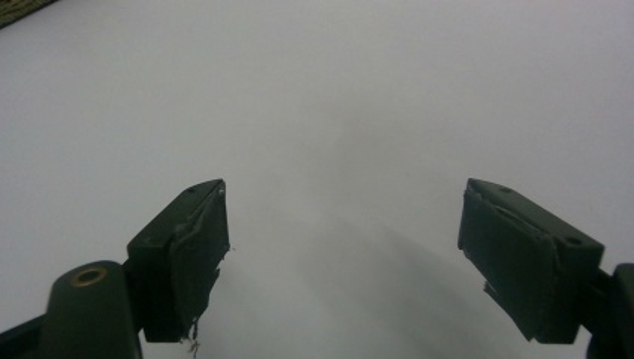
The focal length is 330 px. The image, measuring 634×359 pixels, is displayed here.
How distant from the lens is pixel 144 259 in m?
0.06

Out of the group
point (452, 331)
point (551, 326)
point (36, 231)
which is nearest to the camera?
point (551, 326)

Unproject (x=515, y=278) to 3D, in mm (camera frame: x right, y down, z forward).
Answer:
(45, 23, 74)

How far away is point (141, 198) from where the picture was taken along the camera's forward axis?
15.8 cm

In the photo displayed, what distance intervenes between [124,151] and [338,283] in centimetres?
13.5

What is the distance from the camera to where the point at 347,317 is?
11.8 cm

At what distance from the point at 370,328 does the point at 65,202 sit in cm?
15.8

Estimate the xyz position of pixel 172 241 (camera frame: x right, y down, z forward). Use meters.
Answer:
(-0.029, 0.013, 0.066)

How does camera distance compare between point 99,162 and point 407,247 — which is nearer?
point 407,247

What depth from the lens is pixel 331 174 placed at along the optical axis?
0.494ft

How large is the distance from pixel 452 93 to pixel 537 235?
11.9cm

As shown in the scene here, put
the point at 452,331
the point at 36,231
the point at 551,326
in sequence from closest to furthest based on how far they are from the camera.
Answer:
the point at 551,326 → the point at 452,331 → the point at 36,231

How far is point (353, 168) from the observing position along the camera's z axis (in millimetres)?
151

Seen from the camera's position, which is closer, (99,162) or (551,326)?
(551,326)

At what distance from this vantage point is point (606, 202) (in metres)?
0.13

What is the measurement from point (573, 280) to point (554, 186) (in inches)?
3.54

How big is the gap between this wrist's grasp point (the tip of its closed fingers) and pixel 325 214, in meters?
0.03

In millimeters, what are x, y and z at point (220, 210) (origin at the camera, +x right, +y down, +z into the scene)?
(-26, 8, 88)

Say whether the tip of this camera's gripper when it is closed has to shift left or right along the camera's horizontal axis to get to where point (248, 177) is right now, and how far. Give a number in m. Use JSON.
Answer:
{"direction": "left", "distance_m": 0.041}

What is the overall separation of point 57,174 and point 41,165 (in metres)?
0.01

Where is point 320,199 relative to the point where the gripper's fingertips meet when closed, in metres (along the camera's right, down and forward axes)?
(-0.007, 0.003, 0.032)

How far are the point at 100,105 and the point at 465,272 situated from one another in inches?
8.61

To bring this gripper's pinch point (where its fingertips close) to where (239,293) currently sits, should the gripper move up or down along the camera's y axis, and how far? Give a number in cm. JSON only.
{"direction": "down", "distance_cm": 3.8}

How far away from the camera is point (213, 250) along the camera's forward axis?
0.272 feet

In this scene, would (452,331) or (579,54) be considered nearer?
(452,331)

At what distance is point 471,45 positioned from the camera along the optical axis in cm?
18.9

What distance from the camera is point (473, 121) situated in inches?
6.21
